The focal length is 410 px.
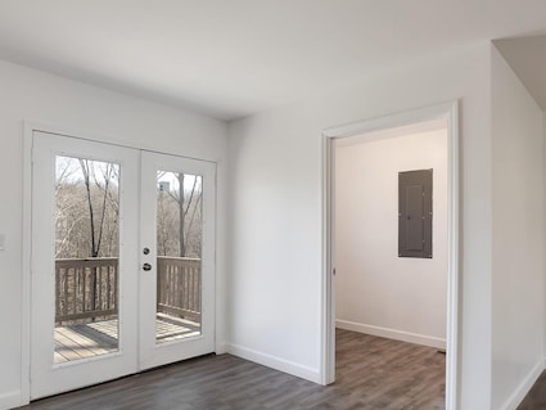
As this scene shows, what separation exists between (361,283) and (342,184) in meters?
1.35

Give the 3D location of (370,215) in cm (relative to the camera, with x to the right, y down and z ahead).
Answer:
(123, 14, 540)

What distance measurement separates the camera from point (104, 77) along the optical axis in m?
3.11

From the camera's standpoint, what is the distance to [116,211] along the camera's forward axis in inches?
133

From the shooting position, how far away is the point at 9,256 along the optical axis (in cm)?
268

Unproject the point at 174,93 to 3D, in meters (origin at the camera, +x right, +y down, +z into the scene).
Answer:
(-0.87, -0.97, 3.50)

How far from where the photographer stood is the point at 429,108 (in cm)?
297

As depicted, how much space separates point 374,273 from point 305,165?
224 cm

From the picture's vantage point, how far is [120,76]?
122 inches

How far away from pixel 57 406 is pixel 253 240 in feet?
7.27

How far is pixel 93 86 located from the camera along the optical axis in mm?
3262

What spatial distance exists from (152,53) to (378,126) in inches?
68.7

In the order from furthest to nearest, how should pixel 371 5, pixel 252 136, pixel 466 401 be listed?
pixel 252 136
pixel 466 401
pixel 371 5

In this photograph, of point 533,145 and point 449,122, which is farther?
point 533,145

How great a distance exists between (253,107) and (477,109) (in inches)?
75.1

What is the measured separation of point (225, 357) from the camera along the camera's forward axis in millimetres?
4024

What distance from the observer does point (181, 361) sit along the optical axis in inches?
149

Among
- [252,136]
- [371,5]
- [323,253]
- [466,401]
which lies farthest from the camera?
[252,136]

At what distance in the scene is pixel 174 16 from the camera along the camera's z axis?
228 cm

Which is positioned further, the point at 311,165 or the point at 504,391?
the point at 311,165

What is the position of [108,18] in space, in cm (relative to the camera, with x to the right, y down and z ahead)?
(-94, -106, 227)

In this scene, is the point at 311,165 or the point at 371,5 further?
the point at 311,165

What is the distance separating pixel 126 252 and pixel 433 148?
3.62 m
